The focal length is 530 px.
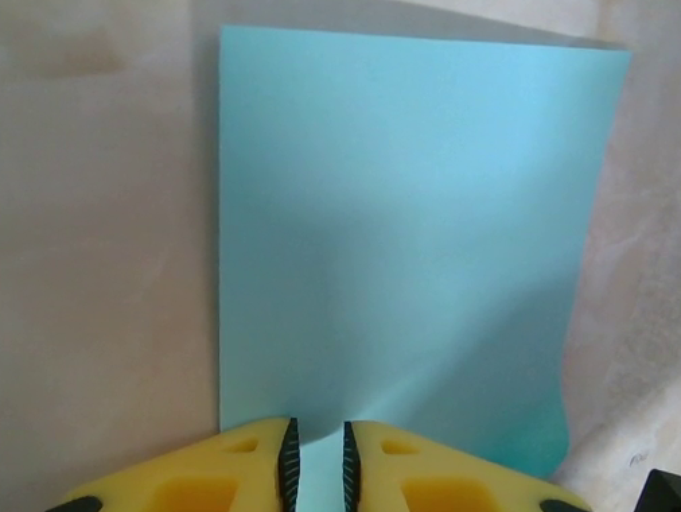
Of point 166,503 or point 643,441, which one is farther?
point 643,441

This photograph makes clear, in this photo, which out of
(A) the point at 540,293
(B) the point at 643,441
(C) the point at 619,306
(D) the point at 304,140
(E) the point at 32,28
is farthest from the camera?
(B) the point at 643,441

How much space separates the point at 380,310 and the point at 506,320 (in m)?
0.040

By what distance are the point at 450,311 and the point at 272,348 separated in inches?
1.62

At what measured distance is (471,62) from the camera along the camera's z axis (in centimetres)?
9.2

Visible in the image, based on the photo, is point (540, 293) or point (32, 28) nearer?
point (32, 28)

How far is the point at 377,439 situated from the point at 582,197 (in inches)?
3.09

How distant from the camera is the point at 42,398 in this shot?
0.218ft

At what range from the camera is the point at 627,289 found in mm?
154

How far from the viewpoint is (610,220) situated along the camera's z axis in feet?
0.446

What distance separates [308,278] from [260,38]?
3.7 centimetres

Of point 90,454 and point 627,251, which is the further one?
point 627,251

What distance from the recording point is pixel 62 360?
2.62 inches

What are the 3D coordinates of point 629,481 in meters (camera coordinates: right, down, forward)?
(0.110, 0.086, 0.206)

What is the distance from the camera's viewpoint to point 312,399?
95 mm

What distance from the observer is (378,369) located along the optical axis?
0.336 feet

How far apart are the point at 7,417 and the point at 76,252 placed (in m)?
0.023

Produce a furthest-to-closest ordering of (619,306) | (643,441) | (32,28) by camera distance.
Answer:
(643,441) > (619,306) > (32,28)

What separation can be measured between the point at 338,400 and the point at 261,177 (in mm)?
46

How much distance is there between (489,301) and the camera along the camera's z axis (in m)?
0.116

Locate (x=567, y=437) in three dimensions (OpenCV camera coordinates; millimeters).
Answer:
(68, 54, 161)

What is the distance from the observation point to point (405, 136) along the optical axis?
3.48 inches

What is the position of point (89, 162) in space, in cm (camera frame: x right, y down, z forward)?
(-3.0, -1.1, 6.1)
